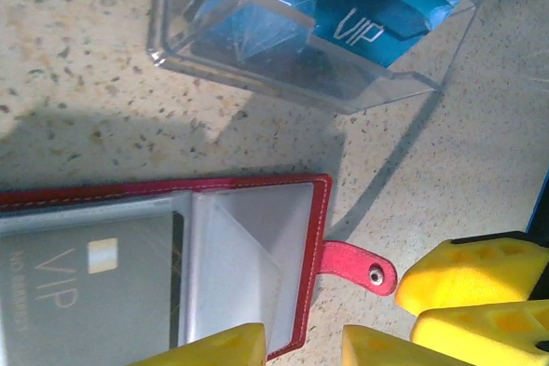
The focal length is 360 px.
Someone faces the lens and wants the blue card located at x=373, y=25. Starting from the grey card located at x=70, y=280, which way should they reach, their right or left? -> Left.
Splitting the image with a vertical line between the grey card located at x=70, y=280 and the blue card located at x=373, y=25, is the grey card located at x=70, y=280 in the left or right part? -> Left.
